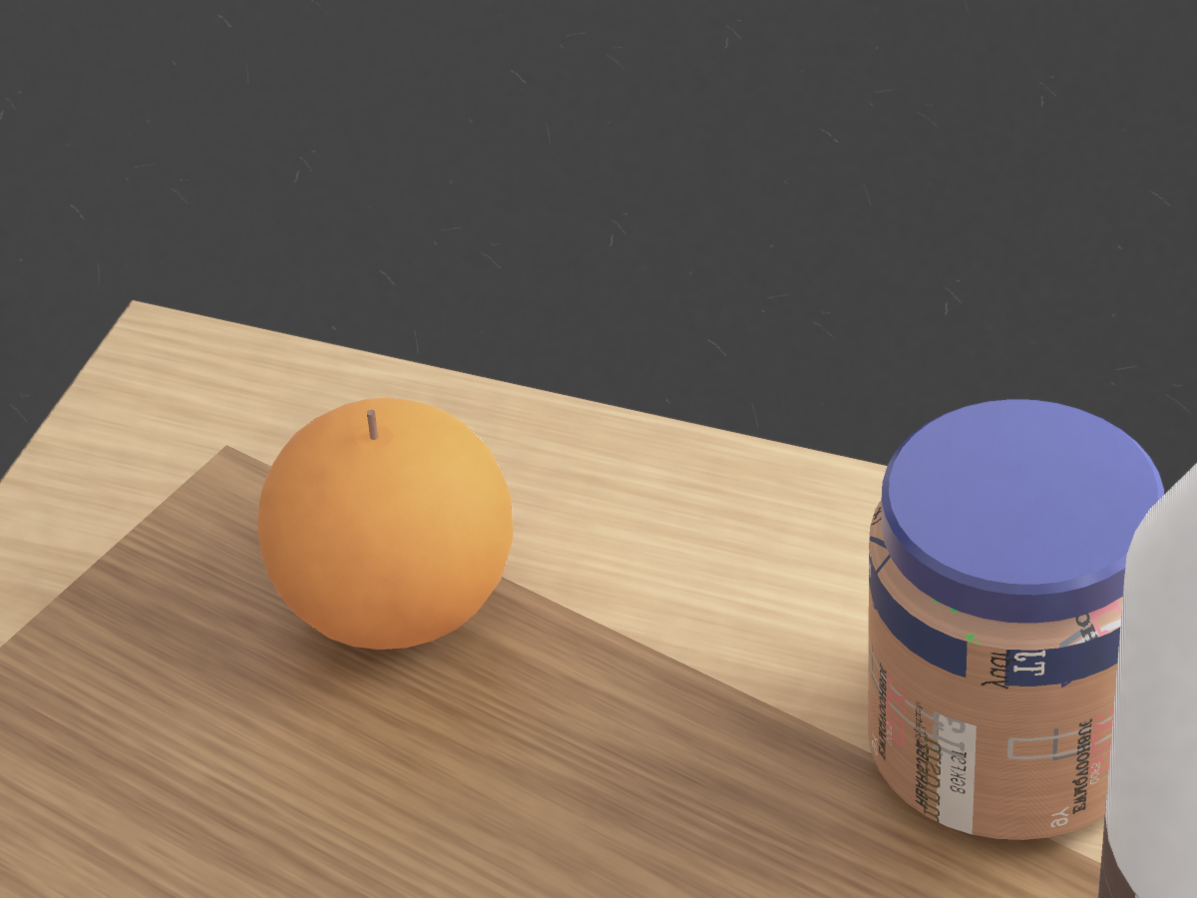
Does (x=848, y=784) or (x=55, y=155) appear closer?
(x=848, y=784)

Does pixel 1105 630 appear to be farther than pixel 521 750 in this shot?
No

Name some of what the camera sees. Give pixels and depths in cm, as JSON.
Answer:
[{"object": "jar", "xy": [1002, 614], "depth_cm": 89.2}]

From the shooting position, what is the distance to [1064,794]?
939 mm

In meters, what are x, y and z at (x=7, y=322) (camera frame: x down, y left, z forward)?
(-0.097, 0.456, 2.537)

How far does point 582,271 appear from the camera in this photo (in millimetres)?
2546

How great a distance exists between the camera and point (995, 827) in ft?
3.108

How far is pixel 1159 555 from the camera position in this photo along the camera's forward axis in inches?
27.44

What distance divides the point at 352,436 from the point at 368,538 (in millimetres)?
34

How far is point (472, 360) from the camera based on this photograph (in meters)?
2.476

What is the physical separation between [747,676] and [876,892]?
93mm

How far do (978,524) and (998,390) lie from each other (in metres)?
1.531

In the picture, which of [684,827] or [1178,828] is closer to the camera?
[1178,828]

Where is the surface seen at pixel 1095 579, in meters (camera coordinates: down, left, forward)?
(0.035, -0.134, 0.888)

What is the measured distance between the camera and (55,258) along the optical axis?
2.591 metres

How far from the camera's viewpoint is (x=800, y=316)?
2.494 metres

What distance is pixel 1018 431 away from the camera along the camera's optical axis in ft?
3.052
